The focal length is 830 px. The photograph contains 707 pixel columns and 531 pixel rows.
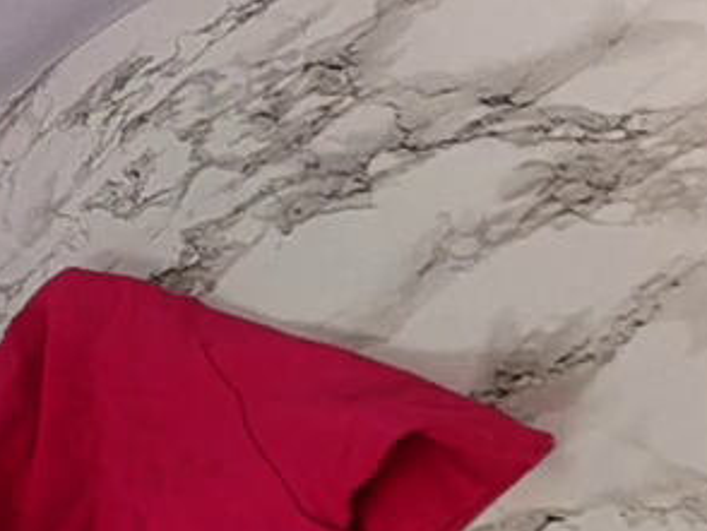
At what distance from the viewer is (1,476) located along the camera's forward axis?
0.350 meters

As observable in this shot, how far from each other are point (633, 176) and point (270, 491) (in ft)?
0.521

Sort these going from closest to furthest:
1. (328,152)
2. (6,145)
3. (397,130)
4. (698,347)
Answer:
(698,347)
(397,130)
(328,152)
(6,145)

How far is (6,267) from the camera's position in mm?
516

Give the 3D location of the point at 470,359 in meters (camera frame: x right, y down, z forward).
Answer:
(0.037, 0.030, 0.262)

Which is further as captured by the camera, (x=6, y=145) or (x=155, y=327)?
(x=6, y=145)

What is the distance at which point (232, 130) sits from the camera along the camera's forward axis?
400mm

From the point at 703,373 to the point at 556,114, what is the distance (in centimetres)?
10.9

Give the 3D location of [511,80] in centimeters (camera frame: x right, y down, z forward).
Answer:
(5.8, -6.9, 29.9)

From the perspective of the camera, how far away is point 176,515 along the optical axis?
0.307 meters

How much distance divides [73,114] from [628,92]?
0.396 m

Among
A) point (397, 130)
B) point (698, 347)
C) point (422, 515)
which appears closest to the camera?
point (698, 347)

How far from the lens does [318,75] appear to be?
373 mm

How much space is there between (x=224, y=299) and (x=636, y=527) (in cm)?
20.3

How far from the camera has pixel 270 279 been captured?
0.338 m

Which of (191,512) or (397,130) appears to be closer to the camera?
(191,512)

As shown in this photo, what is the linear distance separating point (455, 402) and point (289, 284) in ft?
0.364

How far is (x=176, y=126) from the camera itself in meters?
0.437

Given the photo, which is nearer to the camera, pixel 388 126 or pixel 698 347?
pixel 698 347

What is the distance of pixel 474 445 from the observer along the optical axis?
8.72 inches

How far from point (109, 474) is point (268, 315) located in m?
0.105

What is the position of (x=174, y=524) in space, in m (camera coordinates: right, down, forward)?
(-0.071, 0.100, 0.307)

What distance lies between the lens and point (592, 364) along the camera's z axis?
234 millimetres
